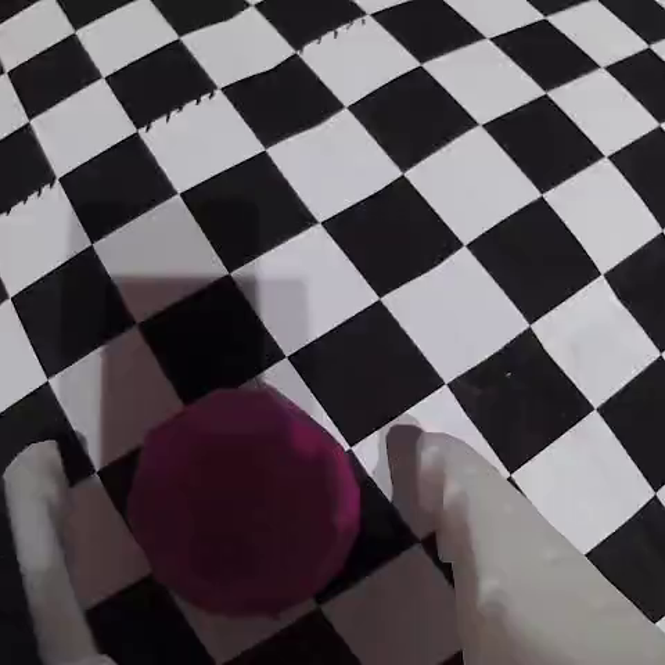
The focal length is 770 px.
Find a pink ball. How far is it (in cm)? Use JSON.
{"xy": [245, 502], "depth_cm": 9.7}
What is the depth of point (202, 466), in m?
0.098
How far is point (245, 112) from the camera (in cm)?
15.6
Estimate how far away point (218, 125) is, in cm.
15.5
